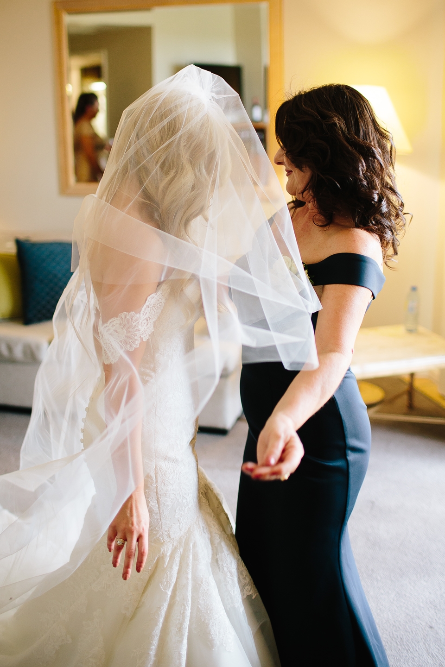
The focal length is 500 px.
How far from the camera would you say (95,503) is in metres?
0.99

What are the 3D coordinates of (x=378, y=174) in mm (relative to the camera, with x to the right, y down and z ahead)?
(329, -336, 1056)

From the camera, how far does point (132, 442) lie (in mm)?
971

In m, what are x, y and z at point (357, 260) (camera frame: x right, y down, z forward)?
(0.27, -0.15, 1.00)

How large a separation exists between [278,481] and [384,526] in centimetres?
110

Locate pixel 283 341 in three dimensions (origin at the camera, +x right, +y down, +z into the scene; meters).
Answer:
(0.11, 0.01, 0.91)

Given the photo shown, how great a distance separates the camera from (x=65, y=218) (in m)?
3.71

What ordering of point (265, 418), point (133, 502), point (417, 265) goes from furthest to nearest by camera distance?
point (417, 265) → point (265, 418) → point (133, 502)

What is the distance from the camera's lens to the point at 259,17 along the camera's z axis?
321 centimetres

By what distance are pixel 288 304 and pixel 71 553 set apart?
67cm

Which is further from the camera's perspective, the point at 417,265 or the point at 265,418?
the point at 417,265

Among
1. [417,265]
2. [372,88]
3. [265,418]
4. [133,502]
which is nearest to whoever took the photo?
[133,502]

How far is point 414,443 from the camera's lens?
2680 mm

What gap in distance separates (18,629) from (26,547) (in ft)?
0.77

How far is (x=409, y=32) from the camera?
126 inches

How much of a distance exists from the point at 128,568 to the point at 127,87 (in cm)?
327

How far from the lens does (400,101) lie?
10.8ft

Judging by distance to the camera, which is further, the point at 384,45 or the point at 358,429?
the point at 384,45

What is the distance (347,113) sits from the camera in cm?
104

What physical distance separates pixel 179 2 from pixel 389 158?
2.85 m

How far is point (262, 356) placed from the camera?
0.92m

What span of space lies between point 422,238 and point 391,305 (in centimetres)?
50

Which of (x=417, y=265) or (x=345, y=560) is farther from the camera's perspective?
(x=417, y=265)
